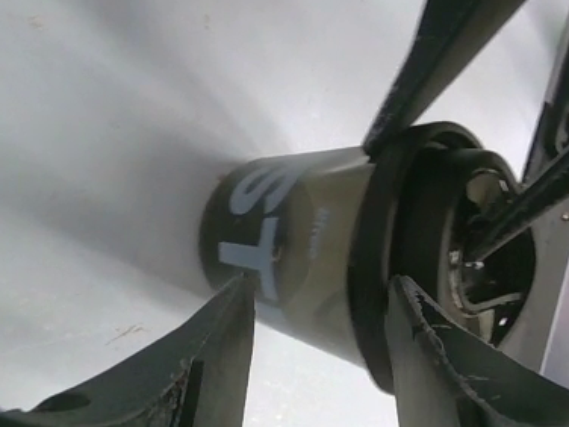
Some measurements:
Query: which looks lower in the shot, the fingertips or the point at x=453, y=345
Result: the point at x=453, y=345
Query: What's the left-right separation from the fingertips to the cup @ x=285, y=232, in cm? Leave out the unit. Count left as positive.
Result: +1.1
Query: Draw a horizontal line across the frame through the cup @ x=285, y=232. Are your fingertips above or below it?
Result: below
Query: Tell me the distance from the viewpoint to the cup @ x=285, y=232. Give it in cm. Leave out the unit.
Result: 19.3
